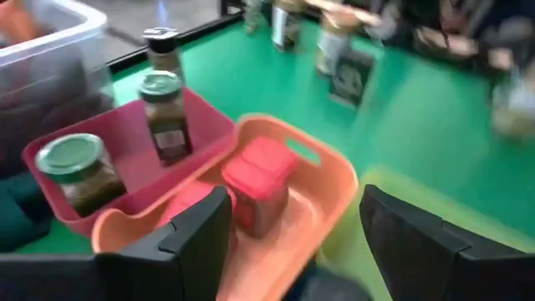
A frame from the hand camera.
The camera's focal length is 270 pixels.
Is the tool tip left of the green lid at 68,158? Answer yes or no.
no
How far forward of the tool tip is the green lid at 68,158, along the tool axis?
95 mm
